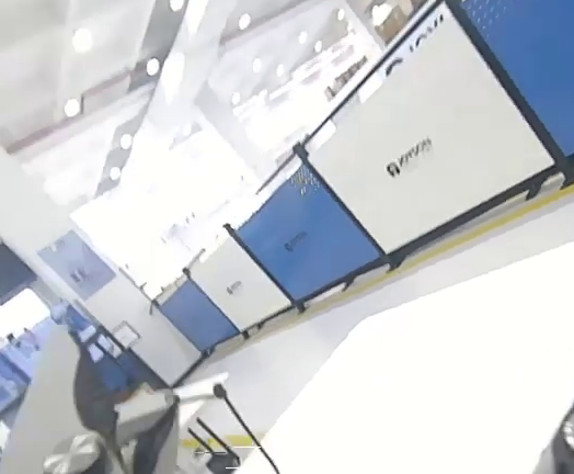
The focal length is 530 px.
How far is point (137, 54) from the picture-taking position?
632.1 cm

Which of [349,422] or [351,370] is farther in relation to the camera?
[351,370]

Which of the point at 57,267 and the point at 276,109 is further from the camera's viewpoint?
the point at 276,109

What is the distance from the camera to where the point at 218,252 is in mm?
4467

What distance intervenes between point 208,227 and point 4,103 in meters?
2.405

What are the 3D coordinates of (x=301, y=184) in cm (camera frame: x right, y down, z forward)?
(15.9, -33.9, 352.7)

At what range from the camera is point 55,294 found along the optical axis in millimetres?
4795

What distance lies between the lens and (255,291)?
4.453 metres

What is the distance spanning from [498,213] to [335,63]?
426.5 centimetres

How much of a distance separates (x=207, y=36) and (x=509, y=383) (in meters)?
6.387

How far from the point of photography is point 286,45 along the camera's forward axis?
21.044 feet

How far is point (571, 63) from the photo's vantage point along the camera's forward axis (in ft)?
7.215

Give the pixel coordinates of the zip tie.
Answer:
[257,440]

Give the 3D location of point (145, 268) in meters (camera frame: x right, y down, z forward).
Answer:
(-1.543, 0.393, 5.911)

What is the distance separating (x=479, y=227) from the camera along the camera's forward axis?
9.043ft

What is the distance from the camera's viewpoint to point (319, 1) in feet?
21.166

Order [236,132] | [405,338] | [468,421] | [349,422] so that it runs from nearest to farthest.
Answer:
[468,421]
[349,422]
[405,338]
[236,132]

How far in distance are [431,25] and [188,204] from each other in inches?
169.06
